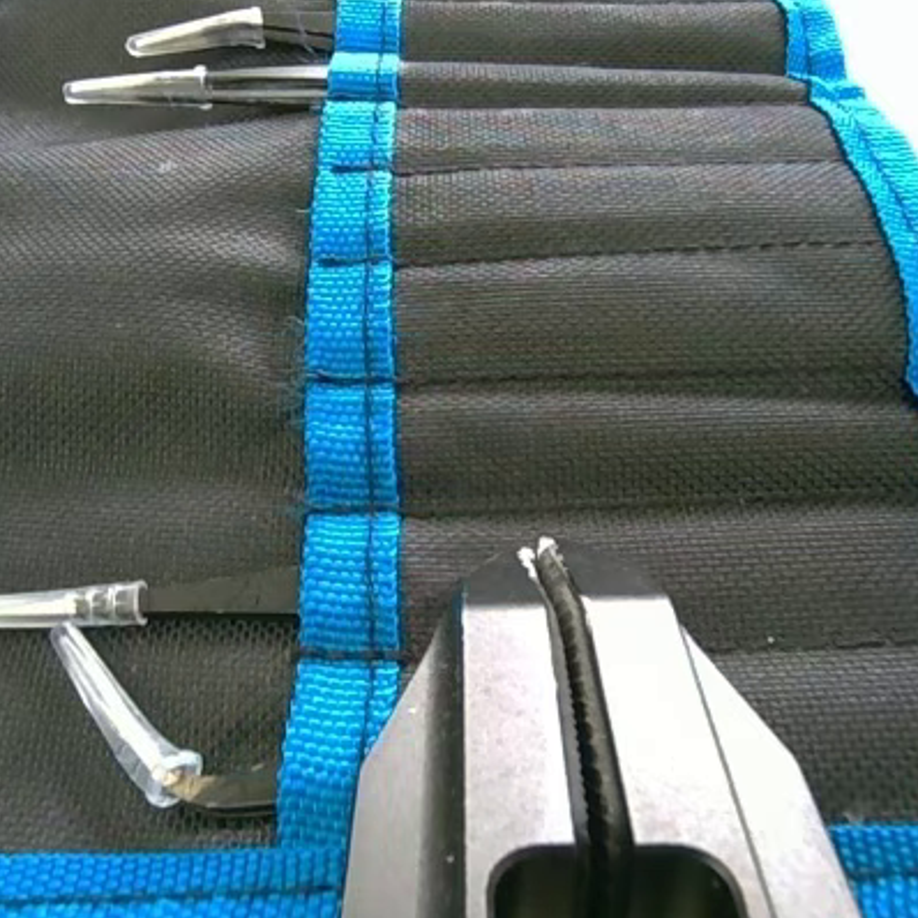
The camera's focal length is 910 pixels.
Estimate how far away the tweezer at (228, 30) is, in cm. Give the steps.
True size ≈ 3.6 cm
Edges: (132, 34), (332, 27)
Size in the image = sqrt((332 - 132)^2 + (34 - 27)^2) = 200 px
Distance from the camera = focal length * true size / size in the image = 910 * 3.6 / 200 = 16.4 cm
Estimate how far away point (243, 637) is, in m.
0.099
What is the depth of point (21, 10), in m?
0.168
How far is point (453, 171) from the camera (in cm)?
13.7
